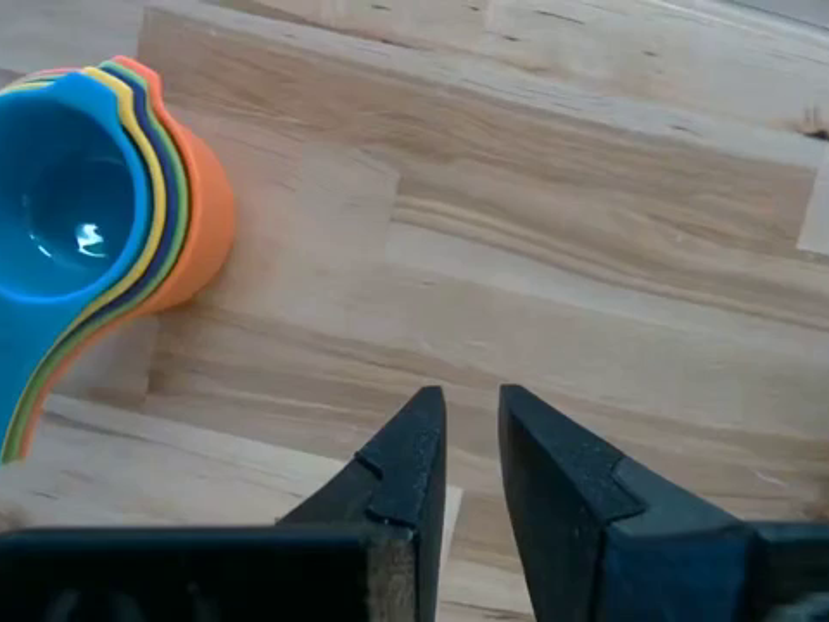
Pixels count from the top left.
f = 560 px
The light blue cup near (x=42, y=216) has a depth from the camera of 20.2 centimeters.
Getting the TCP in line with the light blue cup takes 14.9 centimeters left and 1.7 centimeters up.
